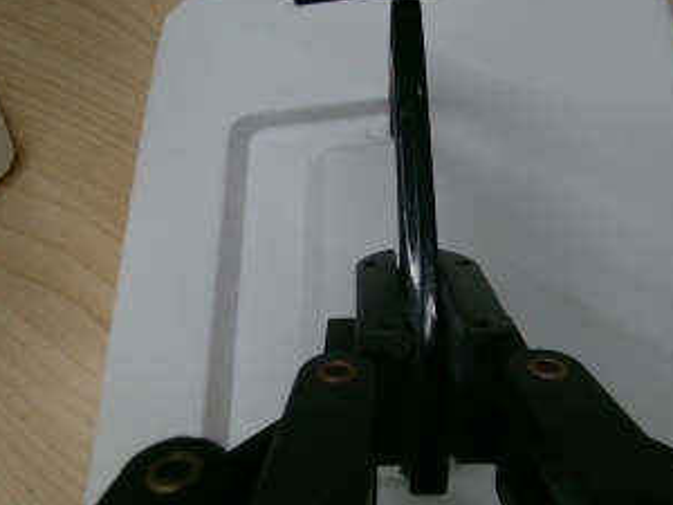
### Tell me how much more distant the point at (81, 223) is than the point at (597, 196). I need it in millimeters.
around 49 mm

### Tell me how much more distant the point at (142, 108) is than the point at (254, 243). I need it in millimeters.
around 38 mm

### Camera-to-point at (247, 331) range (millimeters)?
around 163 mm

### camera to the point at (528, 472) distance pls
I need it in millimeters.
around 65 mm

